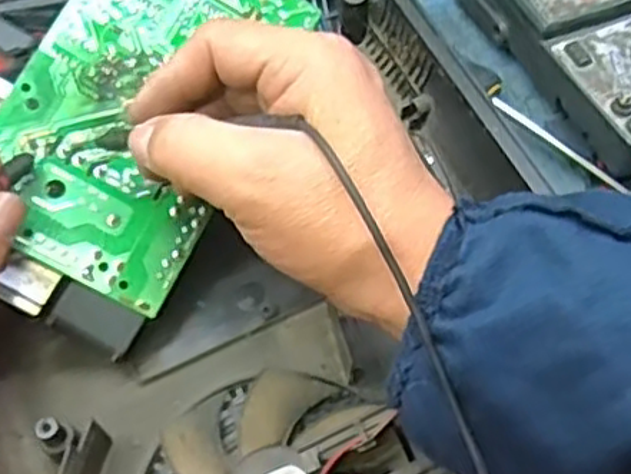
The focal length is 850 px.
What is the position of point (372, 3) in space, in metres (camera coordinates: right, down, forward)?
(0.030, -0.122, 0.440)

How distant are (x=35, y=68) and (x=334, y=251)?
172mm

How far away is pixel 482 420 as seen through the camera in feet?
0.902

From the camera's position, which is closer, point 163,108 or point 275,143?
point 275,143

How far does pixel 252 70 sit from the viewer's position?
310 mm

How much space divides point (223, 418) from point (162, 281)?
0.210 ft

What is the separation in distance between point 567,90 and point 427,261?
0.180m

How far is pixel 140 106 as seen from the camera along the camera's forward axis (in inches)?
12.86

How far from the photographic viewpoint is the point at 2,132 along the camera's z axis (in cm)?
36.3

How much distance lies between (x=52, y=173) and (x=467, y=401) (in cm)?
20.1

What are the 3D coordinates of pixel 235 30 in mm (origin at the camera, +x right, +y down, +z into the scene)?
(-29, -76, 312)

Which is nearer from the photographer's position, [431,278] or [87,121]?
[431,278]

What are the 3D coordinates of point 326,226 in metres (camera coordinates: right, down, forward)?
(0.004, -0.003, 0.284)

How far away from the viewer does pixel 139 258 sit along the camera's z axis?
0.369 meters

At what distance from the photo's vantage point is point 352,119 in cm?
29.2

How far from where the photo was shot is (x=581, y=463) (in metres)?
0.263

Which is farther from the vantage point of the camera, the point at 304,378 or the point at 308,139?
the point at 304,378

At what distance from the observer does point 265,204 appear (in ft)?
0.928

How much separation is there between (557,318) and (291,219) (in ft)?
0.299

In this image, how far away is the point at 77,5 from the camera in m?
0.380

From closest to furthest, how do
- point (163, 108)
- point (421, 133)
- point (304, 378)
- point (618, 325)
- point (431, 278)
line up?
point (618, 325)
point (431, 278)
point (163, 108)
point (304, 378)
point (421, 133)

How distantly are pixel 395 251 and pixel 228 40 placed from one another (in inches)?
3.97

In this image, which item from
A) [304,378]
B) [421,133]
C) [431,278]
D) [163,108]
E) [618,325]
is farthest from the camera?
[421,133]
